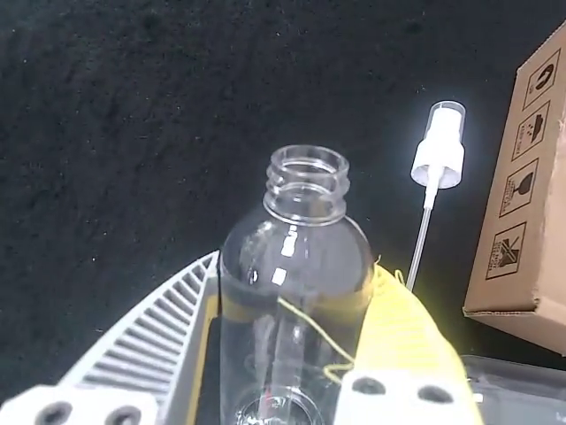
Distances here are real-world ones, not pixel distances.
Operator: How far is the point at (533, 219) away from the point at (516, 205)?
Robot: approximately 0.018 m
Operator: what is distance between the point at (478, 197) and the point at (132, 110)
Robot: approximately 0.187 m
Operator: Depth to the point at (478, 197), please.
Robot: approximately 0.208 m
Operator: Give me the depth of the point at (534, 23).
Robot: approximately 0.247 m
Operator: What distance separates the point at (516, 205) from the camera?
Robot: approximately 0.178 m
Operator: closest to cam between the point at (533, 219) and the point at (87, 133)?
Robot: the point at (533, 219)
Operator: Depth estimate for the point at (55, 82), please.
Robot: approximately 0.217 m
